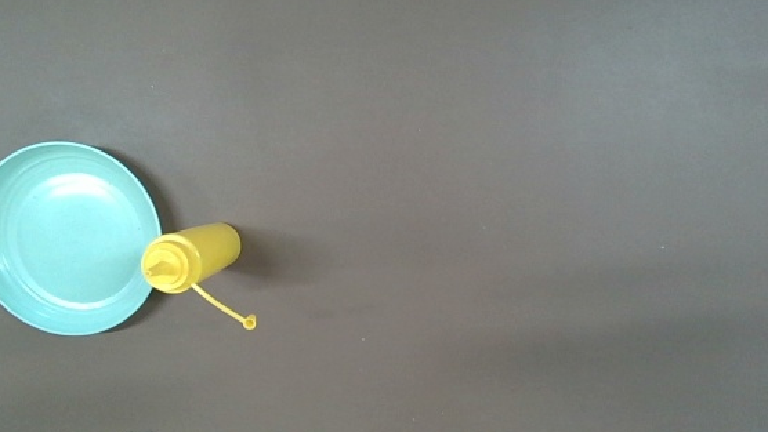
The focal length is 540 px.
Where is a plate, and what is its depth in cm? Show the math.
Location: (64, 218)
Opposite edges: (46, 330), (80, 144)
Span in the image = √((80 − 46)² + (330 − 144)²) = 189 px
Physical span ≈ 19.7 cm
Distance = focal length × physical span / span in the image = 540 × 19.7 / 189 = 56.3 cm
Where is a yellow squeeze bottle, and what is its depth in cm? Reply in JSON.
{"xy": [184, 258], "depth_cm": 40.9}
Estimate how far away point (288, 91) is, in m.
0.53
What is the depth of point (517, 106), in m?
0.53
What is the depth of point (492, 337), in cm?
56.2
